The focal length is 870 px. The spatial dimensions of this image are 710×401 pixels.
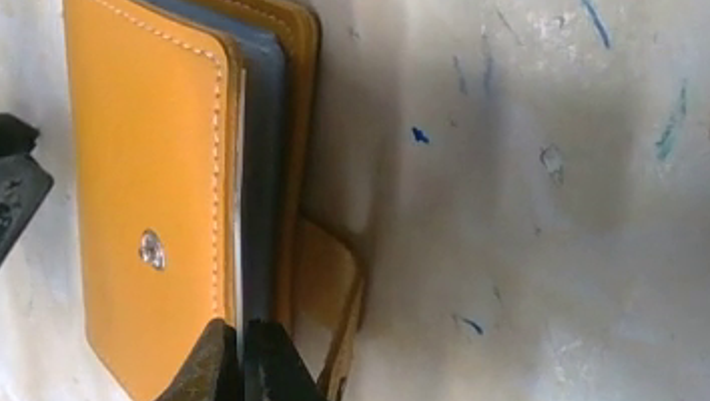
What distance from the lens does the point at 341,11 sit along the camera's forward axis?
0.157 metres

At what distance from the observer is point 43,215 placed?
27.1 centimetres

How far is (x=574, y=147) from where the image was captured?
0.431 ft

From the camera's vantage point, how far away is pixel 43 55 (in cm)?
24.3

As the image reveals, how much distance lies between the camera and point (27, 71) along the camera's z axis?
9.95 inches

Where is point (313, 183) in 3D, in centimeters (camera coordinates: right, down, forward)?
(-0.8, -0.3, 17.4)

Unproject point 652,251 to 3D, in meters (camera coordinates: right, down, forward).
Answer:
(0.042, 0.007, 0.127)

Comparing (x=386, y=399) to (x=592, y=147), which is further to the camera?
(x=386, y=399)

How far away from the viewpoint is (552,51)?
0.428ft

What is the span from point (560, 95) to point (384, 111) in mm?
36

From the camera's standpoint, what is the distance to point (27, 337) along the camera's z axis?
0.309 meters

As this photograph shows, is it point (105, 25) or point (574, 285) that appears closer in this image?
point (574, 285)

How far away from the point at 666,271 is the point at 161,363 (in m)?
0.108

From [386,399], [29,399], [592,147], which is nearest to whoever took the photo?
[592,147]

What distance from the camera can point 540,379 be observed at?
147 mm

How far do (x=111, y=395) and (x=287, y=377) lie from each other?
0.572ft

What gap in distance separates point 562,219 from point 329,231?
2.07 inches

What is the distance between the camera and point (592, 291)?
13.5 cm

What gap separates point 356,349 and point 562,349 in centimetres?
4.9

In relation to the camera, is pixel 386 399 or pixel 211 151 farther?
pixel 386 399

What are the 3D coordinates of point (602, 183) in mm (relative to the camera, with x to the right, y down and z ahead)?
(36, -2, 130)

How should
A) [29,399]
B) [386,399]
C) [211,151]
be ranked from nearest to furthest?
[211,151] < [386,399] < [29,399]

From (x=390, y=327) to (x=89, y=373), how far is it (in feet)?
0.475
